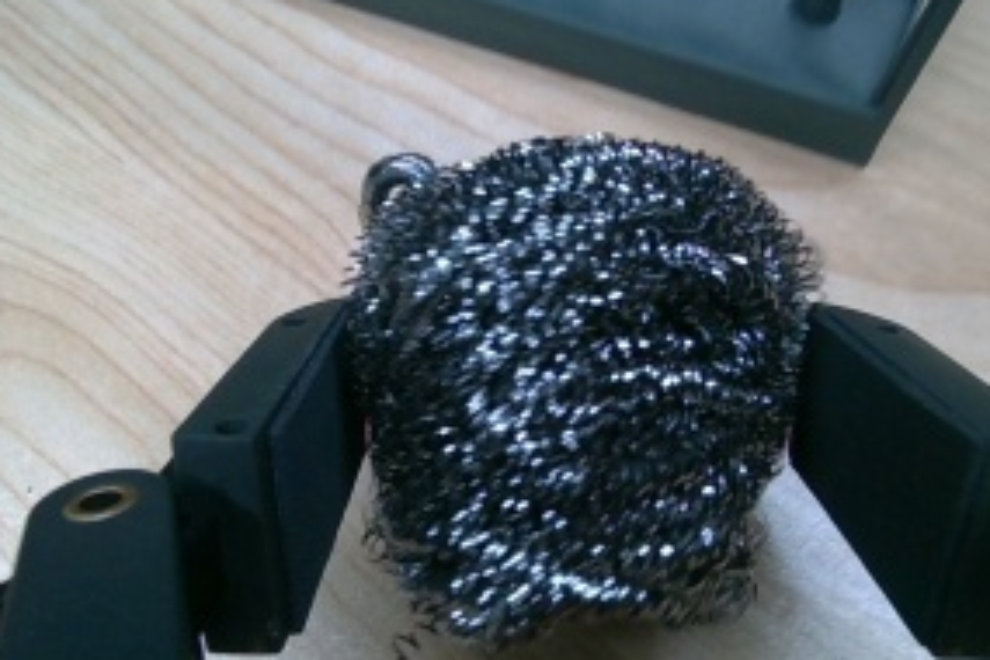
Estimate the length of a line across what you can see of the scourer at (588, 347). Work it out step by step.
True size ≈ 5.2 cm
Endpoints: (567, 140), (616, 617)
Size in the image = √((616 - 567)² + (617 - 140)²) = 480 px
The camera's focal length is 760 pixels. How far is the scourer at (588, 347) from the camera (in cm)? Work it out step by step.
Distance from the camera = focal length · true size / size in the image = 760 · 5.2 / 480 = 8.2 cm
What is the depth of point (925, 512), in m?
0.072
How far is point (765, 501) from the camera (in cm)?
11.7
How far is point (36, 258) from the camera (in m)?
0.143
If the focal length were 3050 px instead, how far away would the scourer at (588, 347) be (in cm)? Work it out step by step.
Distance from the camera = focal length · true size / size in the image = 3050 · 5.2 / 480 = 33.0 cm
